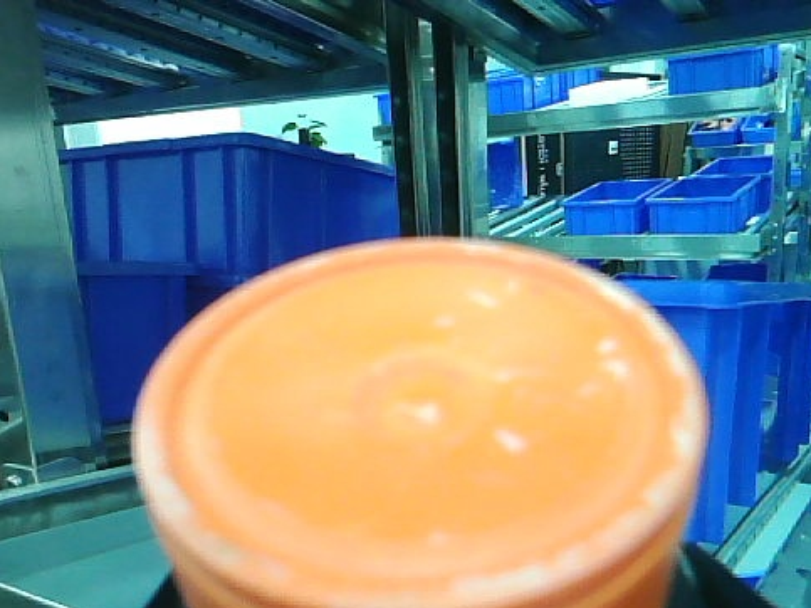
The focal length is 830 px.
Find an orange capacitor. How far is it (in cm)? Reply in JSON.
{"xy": [429, 437], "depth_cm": 7.4}
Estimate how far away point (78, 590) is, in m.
0.47
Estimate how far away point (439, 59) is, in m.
1.03
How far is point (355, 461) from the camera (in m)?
0.07
